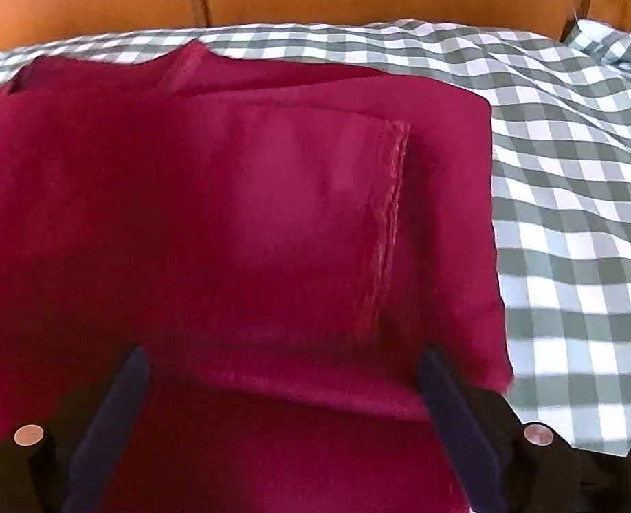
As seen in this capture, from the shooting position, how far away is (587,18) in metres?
0.32

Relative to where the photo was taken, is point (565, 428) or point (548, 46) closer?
point (565, 428)

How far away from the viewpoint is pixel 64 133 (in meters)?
0.17

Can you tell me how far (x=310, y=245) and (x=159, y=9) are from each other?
356mm

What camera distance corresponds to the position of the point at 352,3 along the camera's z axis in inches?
13.69

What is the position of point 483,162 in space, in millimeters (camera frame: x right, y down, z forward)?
(76, -41, 177)

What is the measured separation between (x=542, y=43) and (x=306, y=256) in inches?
11.86

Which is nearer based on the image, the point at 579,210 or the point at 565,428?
the point at 565,428

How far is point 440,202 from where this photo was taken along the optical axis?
0.524 ft

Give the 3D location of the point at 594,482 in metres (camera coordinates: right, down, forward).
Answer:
(0.058, 0.046, 0.063)

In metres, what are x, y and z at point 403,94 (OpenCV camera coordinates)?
(0.044, -0.078, 0.193)

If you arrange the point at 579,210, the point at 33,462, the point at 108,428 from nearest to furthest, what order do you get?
1. the point at 33,462
2. the point at 108,428
3. the point at 579,210

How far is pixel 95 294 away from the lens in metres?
0.14

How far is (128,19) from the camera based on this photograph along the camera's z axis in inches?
14.23

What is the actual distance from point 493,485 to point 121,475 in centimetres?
10.5

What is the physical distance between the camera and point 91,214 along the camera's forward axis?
15.4 centimetres

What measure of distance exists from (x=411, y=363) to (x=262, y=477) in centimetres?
5.6

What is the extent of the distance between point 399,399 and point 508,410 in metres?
0.04

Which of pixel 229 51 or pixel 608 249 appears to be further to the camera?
pixel 229 51

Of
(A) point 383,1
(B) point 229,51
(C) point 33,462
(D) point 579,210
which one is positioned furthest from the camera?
(A) point 383,1

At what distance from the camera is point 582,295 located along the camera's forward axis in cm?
16.1

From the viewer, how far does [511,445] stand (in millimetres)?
74

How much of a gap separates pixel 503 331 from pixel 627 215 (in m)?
0.13
